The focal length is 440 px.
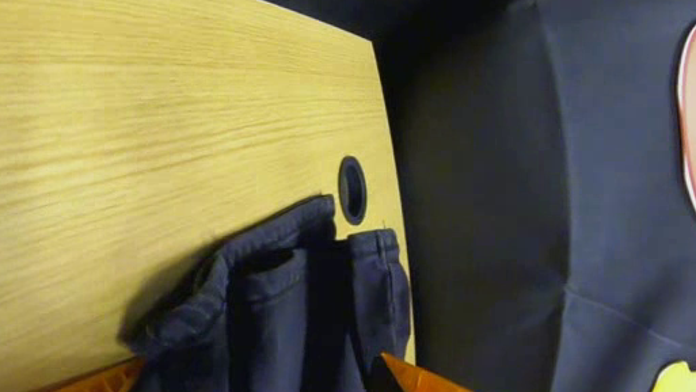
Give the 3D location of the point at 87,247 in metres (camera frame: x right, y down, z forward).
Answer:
(-0.077, 0.018, 0.111)

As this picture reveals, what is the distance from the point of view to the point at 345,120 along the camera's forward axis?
1.072 feet

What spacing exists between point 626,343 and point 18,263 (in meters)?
0.55

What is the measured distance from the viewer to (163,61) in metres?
0.15

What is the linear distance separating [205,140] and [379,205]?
0.23 m

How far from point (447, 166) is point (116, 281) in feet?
1.19

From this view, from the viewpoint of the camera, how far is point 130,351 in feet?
0.40

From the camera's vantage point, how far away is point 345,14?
45.2 centimetres

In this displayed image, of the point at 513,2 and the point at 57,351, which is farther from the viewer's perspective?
the point at 513,2

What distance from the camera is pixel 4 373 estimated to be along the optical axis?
0.08 meters

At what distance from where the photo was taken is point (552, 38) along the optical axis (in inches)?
14.37

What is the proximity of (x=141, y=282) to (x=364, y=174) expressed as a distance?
0.777 ft

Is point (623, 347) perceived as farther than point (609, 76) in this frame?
Yes

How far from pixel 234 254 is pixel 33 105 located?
10.0 centimetres

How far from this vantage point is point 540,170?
0.40 metres

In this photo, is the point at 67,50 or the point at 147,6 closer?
the point at 67,50

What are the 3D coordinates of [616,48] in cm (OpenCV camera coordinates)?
(27.4, -16.1, 34.9)

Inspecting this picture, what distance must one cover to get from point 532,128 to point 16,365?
0.43 m

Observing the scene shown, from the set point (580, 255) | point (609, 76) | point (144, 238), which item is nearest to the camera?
point (144, 238)

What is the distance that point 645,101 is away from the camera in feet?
1.15

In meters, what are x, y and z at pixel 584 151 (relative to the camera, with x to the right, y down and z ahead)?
(0.234, -0.048, 0.380)

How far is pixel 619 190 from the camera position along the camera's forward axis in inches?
14.88

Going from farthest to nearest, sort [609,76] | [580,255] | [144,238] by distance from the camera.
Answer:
[580,255] > [609,76] > [144,238]
